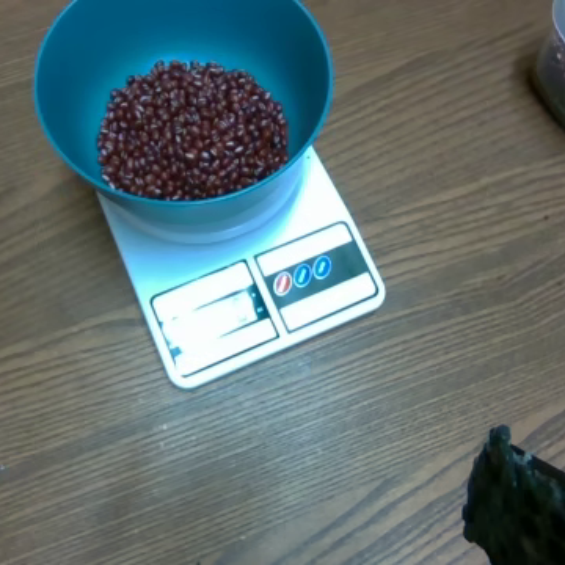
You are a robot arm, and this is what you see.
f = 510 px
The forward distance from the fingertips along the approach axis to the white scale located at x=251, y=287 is 22.4 cm.
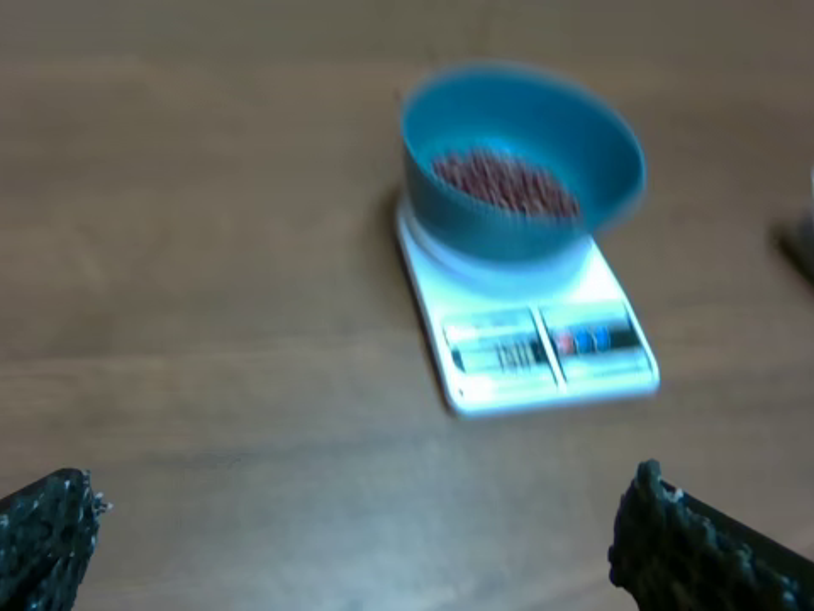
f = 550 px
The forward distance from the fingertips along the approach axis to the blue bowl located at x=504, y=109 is 39.0 cm.
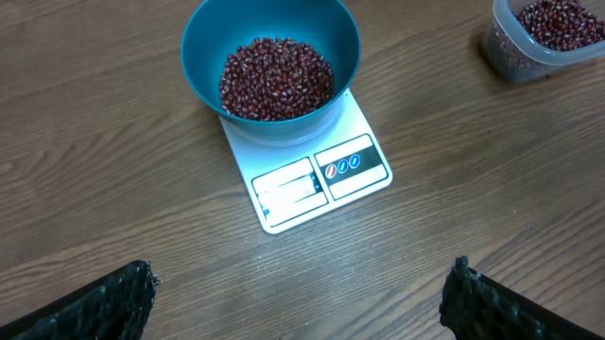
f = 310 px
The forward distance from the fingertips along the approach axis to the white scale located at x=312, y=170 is 22.7 cm.
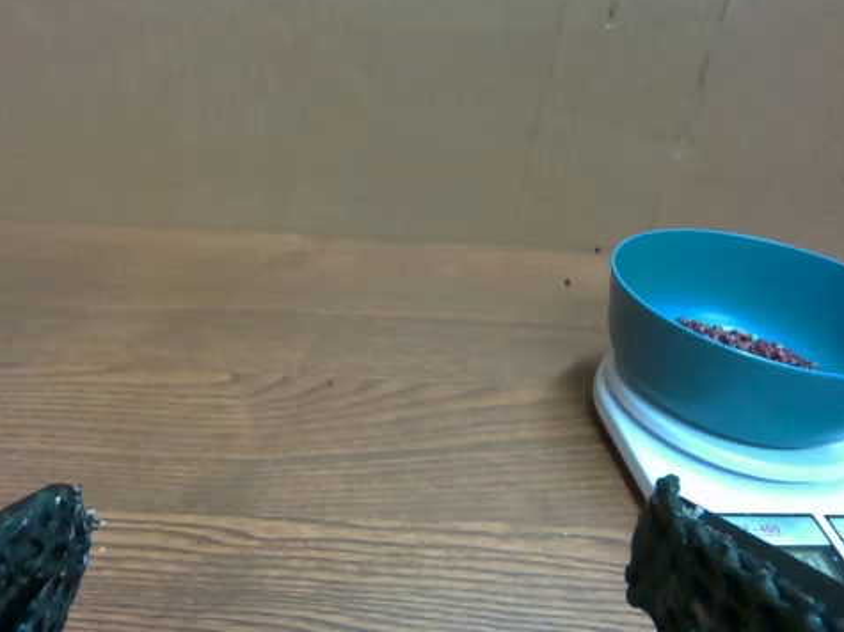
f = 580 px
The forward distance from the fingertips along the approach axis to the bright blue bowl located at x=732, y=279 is 29.6 cm.
